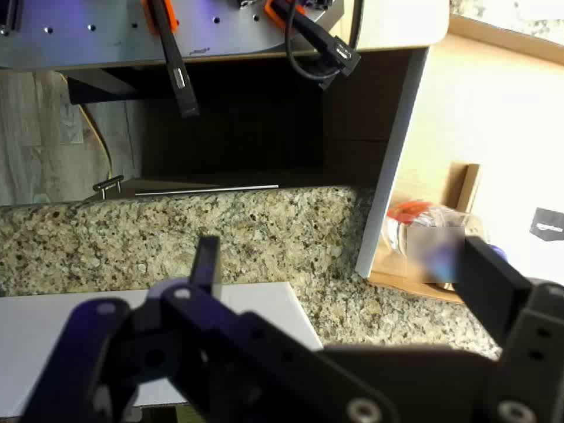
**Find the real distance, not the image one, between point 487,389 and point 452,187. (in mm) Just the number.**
527

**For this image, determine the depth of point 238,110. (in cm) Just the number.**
127.4

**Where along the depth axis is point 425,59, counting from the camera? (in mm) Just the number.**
509

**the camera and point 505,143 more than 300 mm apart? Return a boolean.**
true

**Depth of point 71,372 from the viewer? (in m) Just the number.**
0.085

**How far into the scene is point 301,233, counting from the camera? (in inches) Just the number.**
21.7

